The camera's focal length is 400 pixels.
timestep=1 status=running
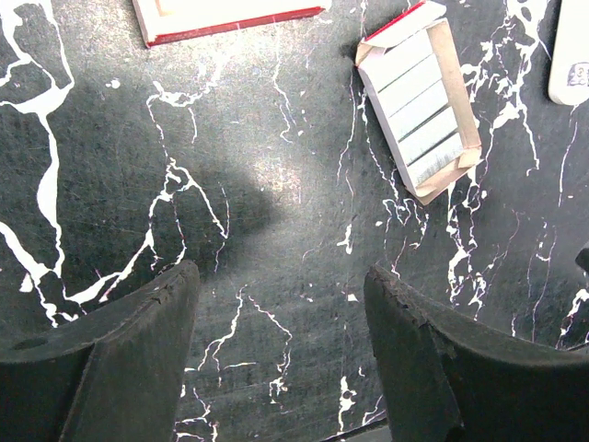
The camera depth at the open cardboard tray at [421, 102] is 18.8 cm.
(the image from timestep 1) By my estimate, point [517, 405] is 5.4 cm from the camera.
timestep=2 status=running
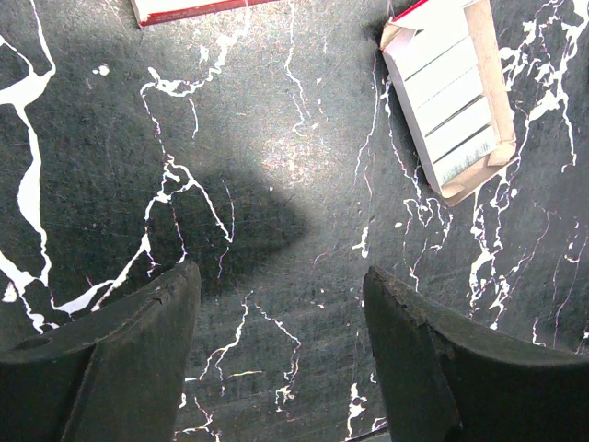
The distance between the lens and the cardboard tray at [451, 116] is 17.0 cm.
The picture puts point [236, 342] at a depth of 17.9 cm.
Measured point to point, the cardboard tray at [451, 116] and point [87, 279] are 15.9 cm apart.
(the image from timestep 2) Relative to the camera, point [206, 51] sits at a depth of 13.1 cm.
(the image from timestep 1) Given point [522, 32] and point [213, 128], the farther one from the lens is point [522, 32].
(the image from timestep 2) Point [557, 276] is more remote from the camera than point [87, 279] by 11.2 cm.
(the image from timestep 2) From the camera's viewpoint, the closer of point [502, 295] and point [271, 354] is point [271, 354].
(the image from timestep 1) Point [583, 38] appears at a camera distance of 20.7 cm.
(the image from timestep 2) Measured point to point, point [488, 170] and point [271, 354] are 13.3 cm apart.
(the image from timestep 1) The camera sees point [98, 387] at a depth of 6.9 cm.
